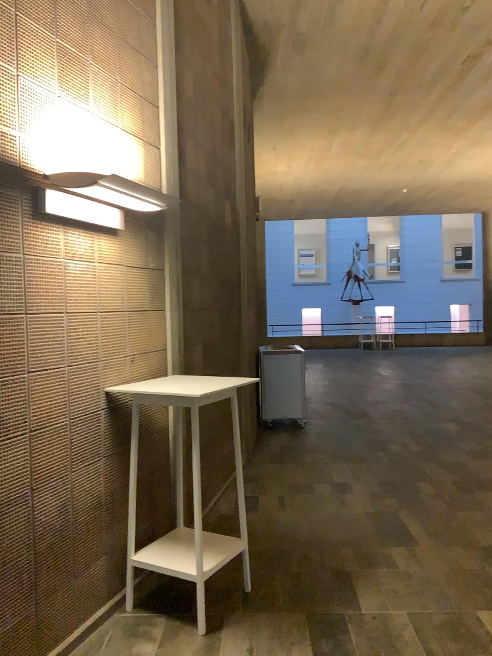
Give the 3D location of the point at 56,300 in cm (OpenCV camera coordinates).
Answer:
(-86, -10, 250)

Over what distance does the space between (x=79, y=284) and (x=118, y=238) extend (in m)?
0.43

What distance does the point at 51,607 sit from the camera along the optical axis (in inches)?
96.0

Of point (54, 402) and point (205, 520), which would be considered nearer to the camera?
point (54, 402)

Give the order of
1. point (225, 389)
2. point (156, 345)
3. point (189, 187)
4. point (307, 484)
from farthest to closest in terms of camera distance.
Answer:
point (307, 484)
point (189, 187)
point (156, 345)
point (225, 389)

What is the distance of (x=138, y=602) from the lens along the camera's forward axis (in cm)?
289

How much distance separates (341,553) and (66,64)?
3.15 m

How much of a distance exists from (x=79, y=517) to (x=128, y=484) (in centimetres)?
34

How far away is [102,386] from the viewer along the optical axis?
2.82m

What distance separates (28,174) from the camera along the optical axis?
226 centimetres

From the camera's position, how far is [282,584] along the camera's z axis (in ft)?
10.0

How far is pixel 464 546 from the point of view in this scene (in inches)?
138

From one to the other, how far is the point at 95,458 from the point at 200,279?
188 cm

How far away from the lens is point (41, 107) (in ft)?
7.89

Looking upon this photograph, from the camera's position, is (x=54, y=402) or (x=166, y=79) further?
(x=166, y=79)

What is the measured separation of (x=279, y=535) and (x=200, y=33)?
12.5 ft

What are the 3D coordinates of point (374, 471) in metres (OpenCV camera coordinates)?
(1.18, 1.38, 4.99)

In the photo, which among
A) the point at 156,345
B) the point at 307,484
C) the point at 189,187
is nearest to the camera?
the point at 156,345

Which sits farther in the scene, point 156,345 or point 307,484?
point 307,484

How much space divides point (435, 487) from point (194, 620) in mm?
2647

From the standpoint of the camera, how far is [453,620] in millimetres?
2676

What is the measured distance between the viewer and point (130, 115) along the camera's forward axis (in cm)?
310

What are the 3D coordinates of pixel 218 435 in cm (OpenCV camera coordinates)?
(-22, 93, 443)
